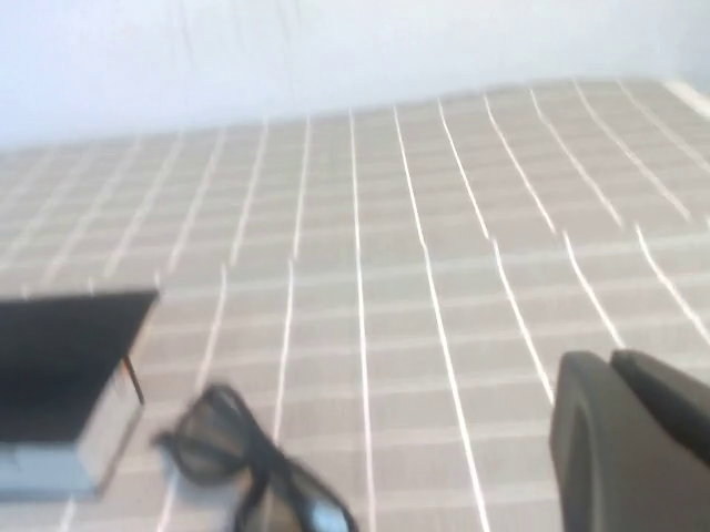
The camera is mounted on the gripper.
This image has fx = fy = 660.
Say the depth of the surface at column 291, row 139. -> 71.0 centimeters
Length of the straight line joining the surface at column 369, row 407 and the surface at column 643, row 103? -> 50.8 centimeters
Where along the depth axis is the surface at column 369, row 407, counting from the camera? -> 36.1 centimeters
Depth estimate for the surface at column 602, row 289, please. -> 43.1 centimeters
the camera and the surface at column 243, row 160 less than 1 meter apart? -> yes
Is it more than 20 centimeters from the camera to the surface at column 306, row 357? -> yes
